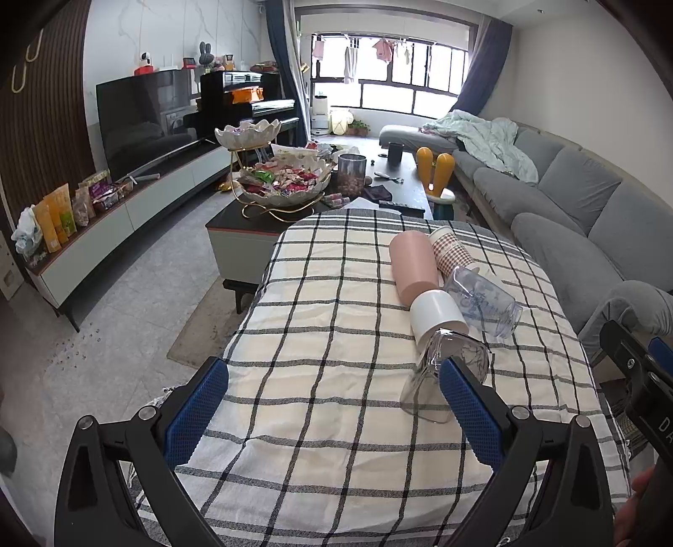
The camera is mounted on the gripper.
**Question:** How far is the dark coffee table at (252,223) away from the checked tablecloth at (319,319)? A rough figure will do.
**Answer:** 49 cm

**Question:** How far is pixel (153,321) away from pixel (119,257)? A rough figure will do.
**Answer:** 62 cm

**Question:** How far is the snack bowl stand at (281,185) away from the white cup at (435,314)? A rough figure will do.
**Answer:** 60 cm

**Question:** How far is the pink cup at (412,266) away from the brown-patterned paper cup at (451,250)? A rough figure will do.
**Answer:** 10 cm

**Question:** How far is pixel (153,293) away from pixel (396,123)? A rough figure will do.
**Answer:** 459 cm

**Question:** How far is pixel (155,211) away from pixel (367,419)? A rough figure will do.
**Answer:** 169 cm

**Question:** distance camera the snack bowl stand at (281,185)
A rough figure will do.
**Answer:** 71 cm

